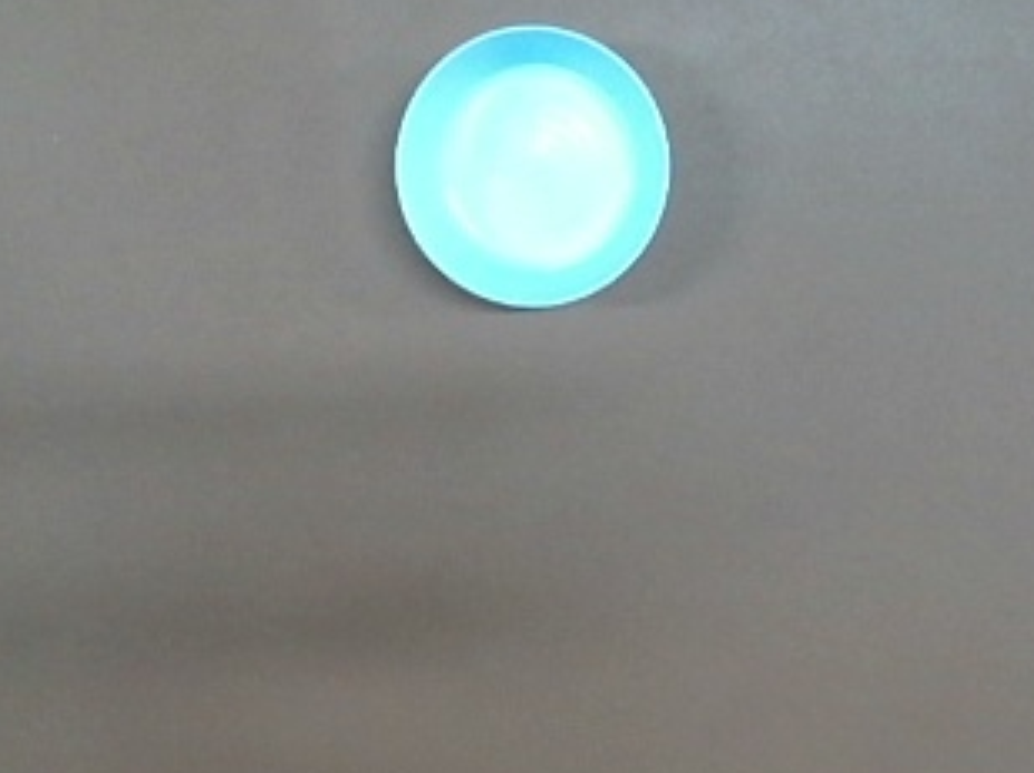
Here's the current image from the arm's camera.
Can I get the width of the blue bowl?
The width across the blue bowl works out to 12.2 centimeters.
